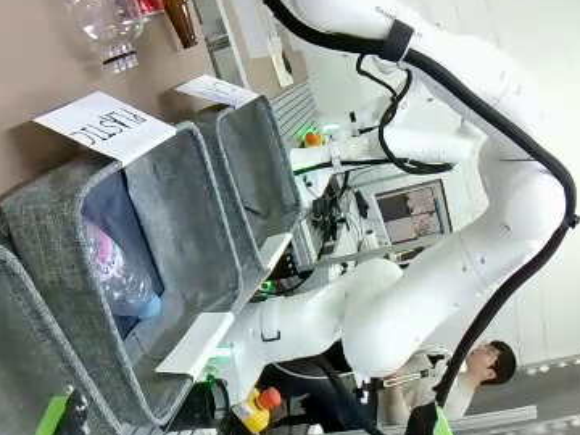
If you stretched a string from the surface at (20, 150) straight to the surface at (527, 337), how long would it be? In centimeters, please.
Approximately 385.1 cm.

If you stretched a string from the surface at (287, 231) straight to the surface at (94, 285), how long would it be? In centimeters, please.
Approximately 57.6 cm.

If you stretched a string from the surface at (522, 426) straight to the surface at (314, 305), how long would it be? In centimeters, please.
Approximately 309.2 cm.

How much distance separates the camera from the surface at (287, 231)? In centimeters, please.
About 96.7 cm.

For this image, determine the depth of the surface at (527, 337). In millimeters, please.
That's 3748 mm.

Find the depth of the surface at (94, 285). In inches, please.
16.1 in.

